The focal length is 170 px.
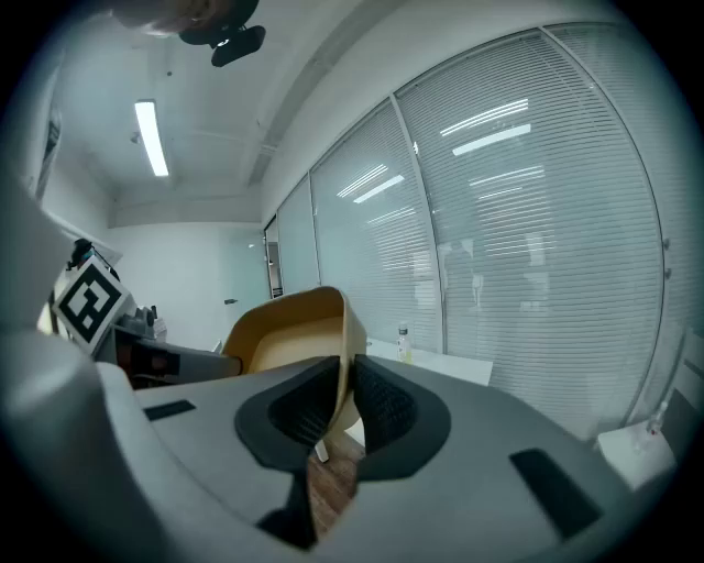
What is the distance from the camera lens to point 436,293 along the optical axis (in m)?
0.777

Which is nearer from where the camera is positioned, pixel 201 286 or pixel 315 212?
pixel 315 212

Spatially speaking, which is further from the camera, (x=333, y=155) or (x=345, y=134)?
(x=333, y=155)

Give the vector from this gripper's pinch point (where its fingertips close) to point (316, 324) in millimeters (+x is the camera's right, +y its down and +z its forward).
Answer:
(-31, -5, 61)

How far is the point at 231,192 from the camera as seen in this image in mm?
2675

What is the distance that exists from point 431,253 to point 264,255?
3215 millimetres

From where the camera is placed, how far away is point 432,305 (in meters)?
0.822

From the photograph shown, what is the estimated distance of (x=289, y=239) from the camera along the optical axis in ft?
6.762

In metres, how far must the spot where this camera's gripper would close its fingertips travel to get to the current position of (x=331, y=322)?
0.056

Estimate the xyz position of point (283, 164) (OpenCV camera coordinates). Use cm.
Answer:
(-100.6, -166.1, 203.1)

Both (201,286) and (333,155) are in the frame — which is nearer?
(333,155)

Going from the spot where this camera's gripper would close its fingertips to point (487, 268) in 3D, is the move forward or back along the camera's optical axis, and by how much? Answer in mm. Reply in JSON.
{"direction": "forward", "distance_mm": 500}

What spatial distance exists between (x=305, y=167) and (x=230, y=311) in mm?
2738

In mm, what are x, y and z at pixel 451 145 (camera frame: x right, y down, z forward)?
(488, -657, 616)

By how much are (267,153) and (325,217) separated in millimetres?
2042

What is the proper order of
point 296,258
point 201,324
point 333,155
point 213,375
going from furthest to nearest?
point 201,324 → point 296,258 → point 333,155 → point 213,375

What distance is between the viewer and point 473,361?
2.078ft

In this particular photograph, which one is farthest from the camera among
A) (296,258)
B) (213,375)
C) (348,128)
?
(296,258)

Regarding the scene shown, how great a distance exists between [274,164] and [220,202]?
134.7 cm

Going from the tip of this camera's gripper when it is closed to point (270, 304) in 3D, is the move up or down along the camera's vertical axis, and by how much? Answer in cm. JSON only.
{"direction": "up", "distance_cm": 2.4}

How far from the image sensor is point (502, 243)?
0.546 metres

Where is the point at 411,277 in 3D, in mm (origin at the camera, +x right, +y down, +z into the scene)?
(332, -6, 900)

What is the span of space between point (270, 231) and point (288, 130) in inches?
71.85

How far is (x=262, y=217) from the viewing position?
300.3 cm

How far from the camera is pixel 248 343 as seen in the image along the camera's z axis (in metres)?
0.173

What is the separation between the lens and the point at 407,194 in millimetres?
847

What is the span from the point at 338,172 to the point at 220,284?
110.67 inches
